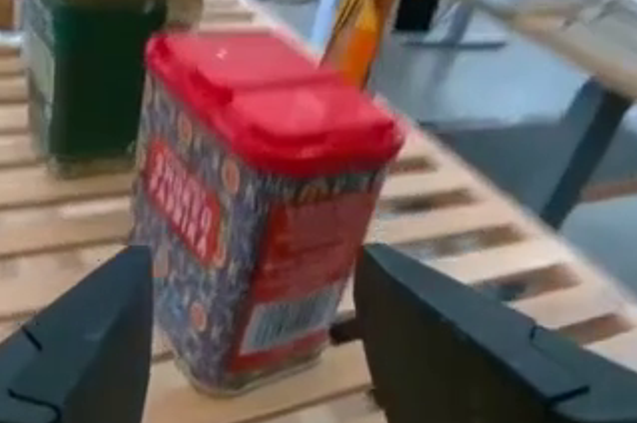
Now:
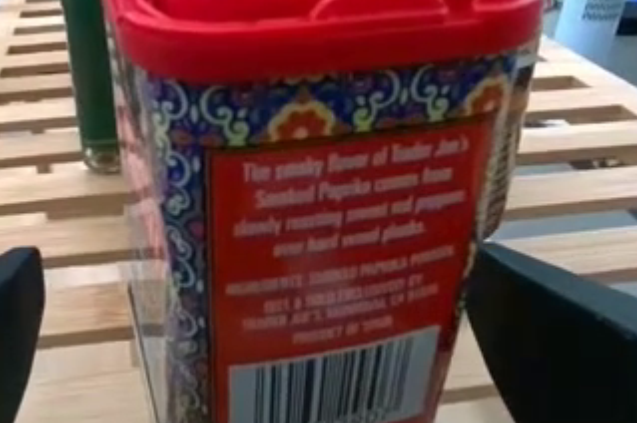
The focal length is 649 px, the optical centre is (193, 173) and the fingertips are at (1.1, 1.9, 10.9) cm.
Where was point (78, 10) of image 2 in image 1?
[65, 63]
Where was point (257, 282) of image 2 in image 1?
[279, 263]
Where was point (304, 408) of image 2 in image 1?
[280, 326]
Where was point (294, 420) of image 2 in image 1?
[274, 333]
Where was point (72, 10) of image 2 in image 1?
[58, 60]
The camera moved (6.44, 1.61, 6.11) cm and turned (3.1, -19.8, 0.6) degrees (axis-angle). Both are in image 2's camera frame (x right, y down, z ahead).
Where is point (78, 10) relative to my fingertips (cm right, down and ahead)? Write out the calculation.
In image 1: (65, 63)
Lens distortion: small
Without the rotation = (65, 63) rotated by (-3.1, 19.8, -0.6) degrees = (291, 100)
Disparity in x = 291 - 78 = 213 px
Pixels from centre = 291 - 193 = 98 px
Depth = (focal length · move right - pixels from centre · move ahead) / disparity = (649 · 6.44 - 98 · 6.11) / 213 = (4179.56 - 598.78) / 213 = 3580.78 / 213 = 16.8 cm
Right of the camera = (x - centre x) · depth / focal length = (78 - 193) · 16.8 / 649 = -3.0 cm
Down from the camera = (y - centre y) · depth / focal length = (10 - 173) · 16.8 / 649 = -4.2 cm
From the fingertips = (right, down, depth) - fingertips = (-3.0, -4.2, 16.8) - (1.1, 1.9, 10.9) = (-4.1, -6.1, 5.9) cm
Between the fingers? no
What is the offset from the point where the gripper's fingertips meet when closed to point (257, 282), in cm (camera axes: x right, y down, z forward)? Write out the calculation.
In image 1: (279, 263)
Lens distortion: small
Without the rotation = (279, 263) rotated by (-3.1, 19.8, -0.6) degrees = (532, 310)
Disparity in x = 532 - 257 = 275 px
Pixels from centre = 532 - 193 = 339 px
Depth = (focal length · move right - pixels from centre · move ahead) / disparity = (649 · 6.44 - 339 · 6.11) / 275 = (4179.56 - 2071.29) / 275 = 2108.27 / 275 = 7.7 cm
Right of the camera = (x - centre x) · depth / focal length = (257 - 193) · 7.7 / 649 = 0.8 cm
Down from the camera = (y - centre y) · depth / focal length = (282 - 173) · 7.7 / 649 = 1.3 cm
From the fingertips = (right, down, depth) - fingertips = (0.8, 1.3, 7.7) - (1.1, 1.9, 10.9) = (-0.3, -0.6, -3.2) cm
Between the fingers? maybe
